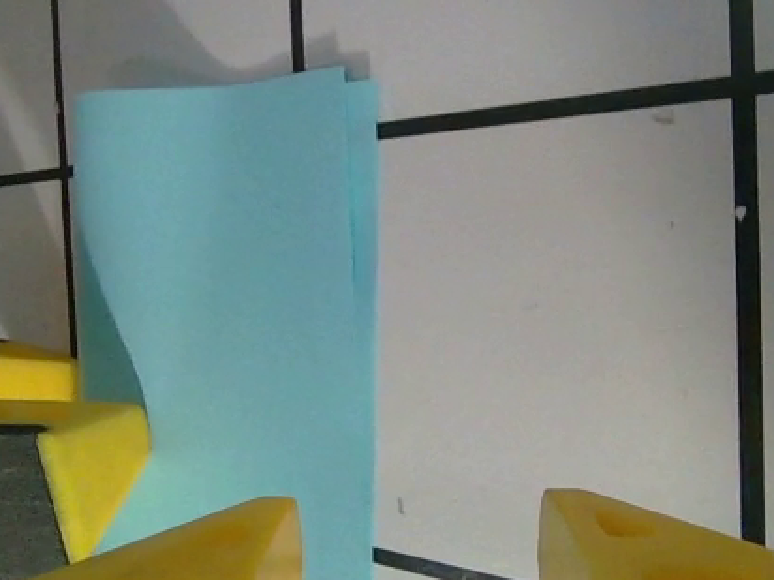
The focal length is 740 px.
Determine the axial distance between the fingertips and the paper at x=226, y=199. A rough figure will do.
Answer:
12 cm
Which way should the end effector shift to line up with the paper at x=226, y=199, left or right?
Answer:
left
